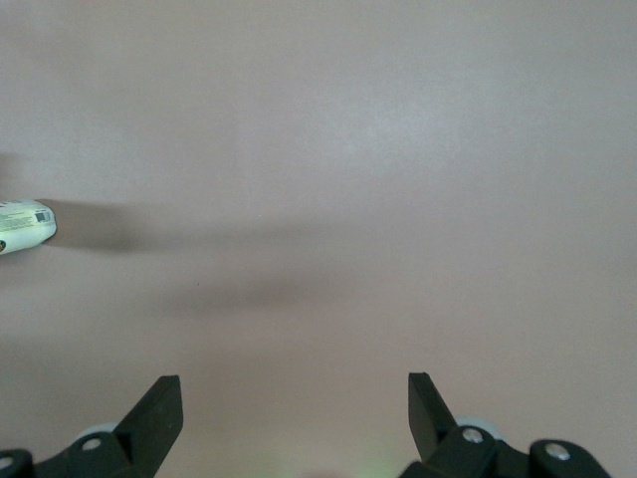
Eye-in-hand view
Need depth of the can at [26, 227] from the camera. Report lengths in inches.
21.2 inches.
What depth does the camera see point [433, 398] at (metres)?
0.124 metres.
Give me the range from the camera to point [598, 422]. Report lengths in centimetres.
65.6 centimetres.
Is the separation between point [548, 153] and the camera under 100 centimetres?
Yes.
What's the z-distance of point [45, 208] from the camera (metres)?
0.589 metres.
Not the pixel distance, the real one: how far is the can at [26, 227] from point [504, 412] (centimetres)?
80.5 centimetres.
